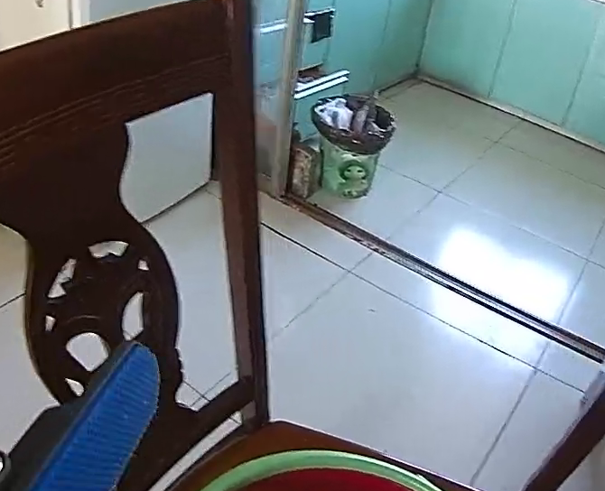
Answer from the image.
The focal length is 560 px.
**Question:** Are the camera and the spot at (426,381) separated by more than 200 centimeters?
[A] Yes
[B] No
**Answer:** B

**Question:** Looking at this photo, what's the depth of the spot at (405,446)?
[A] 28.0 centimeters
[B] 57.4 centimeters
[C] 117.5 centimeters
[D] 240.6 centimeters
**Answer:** C

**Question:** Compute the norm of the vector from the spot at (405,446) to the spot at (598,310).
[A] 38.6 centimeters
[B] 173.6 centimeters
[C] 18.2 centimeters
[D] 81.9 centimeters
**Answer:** D

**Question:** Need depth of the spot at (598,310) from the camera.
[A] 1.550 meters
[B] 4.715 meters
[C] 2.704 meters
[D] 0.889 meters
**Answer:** A

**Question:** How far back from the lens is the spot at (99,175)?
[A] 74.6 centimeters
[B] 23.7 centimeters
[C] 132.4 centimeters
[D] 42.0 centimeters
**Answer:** D

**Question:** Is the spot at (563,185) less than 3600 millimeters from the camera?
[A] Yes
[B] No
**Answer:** A

